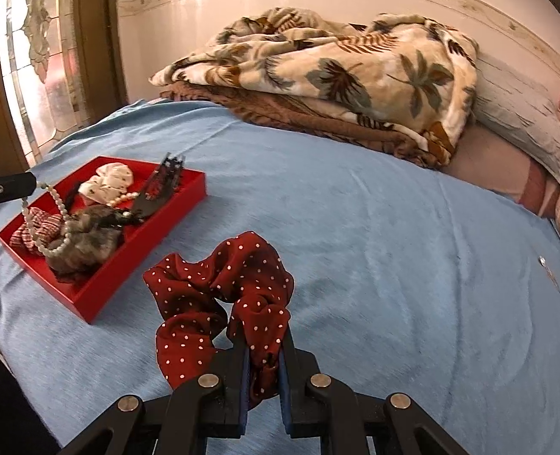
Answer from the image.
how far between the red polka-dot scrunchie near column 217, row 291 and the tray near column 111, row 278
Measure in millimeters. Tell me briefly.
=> It comes to 157 millimeters.
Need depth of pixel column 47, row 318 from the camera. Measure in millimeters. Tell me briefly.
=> Maybe 173 millimeters.
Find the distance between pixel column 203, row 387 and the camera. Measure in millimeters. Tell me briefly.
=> It's about 66 millimeters away.
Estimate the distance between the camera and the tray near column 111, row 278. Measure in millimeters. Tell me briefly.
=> Looks like 205 millimeters.
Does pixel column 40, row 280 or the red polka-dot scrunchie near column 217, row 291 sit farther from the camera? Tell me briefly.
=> Pixel column 40, row 280, it's more distant.
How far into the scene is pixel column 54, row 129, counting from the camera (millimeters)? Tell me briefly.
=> Somewhere near 730 millimeters.
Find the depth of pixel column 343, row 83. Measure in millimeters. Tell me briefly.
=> Approximately 483 millimeters.
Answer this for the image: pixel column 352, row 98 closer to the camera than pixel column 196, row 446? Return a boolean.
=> false
